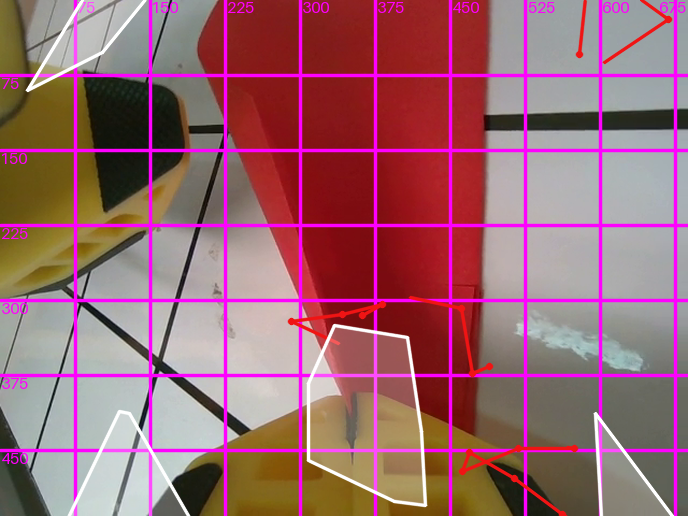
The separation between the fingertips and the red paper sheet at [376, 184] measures 6.0 cm.
